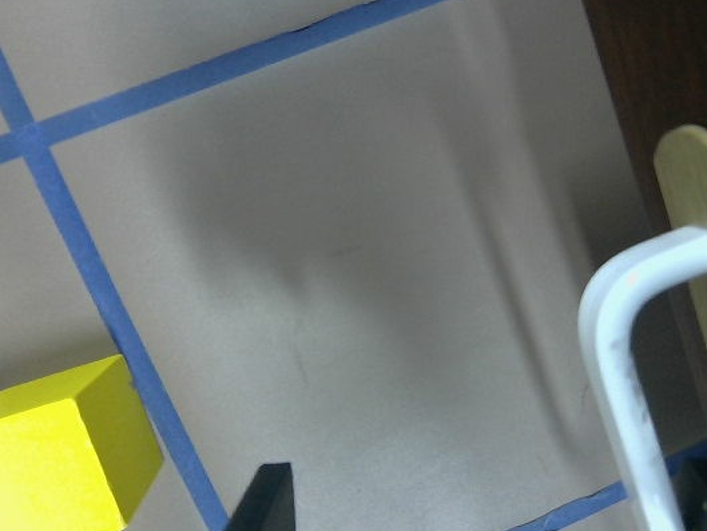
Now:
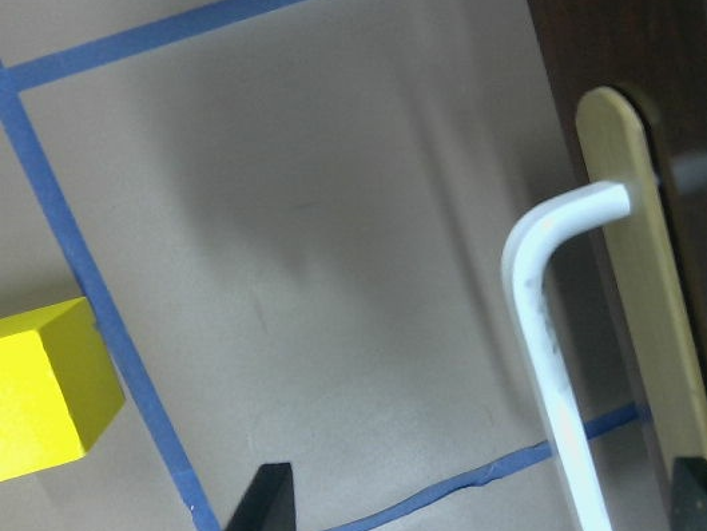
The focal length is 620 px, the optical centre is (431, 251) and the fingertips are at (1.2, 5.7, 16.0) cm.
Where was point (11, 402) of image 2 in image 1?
[49, 475]
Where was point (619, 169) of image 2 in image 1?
out of view
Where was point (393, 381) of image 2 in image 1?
[440, 432]
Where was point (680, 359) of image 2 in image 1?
out of view
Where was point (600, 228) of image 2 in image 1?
[689, 279]
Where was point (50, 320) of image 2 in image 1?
[86, 384]
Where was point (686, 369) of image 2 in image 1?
out of view
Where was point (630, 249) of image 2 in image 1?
out of view
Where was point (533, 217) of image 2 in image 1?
[615, 271]
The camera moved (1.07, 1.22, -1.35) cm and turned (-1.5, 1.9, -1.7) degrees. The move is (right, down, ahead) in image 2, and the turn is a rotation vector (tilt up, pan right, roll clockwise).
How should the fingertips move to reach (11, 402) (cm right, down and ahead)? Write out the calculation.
Match in image 1: (49, 475)
Lens distortion: small
With the camera's turn undone = (49, 475) rotated by (1.5, -1.9, 1.7) degrees = (17, 450)
Disparity in y = 450 − 402 = 48 px
Pixels from centre = 450 − 251 = 199 px
Depth = (focal length × move down − pixels from centre × move ahead) ÷ disparity = (620 × 1.22 − 199 × (-1.35)) ÷ 48 = (756.4 − (-268.65)) ÷ 48 = 1025.05 ÷ 48 = 21.4 cm
Right of the camera = (x − centre x) × depth ÷ focal length = (11 − 431) × 21.4 ÷ 620 = -14.5 cm
Down from the camera = (y − centre y) × depth ÷ focal length = (402 − 251) × 21.4 ÷ 620 = 5.2 cm
Offset = (right, down, depth) − fingertips = (-14.5, 5.2, 21.4) − (1.2, 5.7, 16.0) = (-15.7, -0.5, 5.4) cm
Between the fingers? no
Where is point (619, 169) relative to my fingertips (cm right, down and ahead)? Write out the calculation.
Match in image 1: out of view, so can't triangulate
Depth by eye ≈ 14.3 cm
Right of the camera = (x − centre x) × depth ÷ focal length = (619 − 431) × 14.3 ÷ 620 = 4.3 cm
Down from the camera = (y − centre y) × depth ÷ focal length = (169 − 251) × 14.3 ÷ 620 = -1.9 cm
Offset = (right, down, depth) − fingertips = (4.3, -1.9, 14.3) − (1.2, 5.7, 16.0) = (3.1, -7.6, -1.7) cm
Between the fingers? no
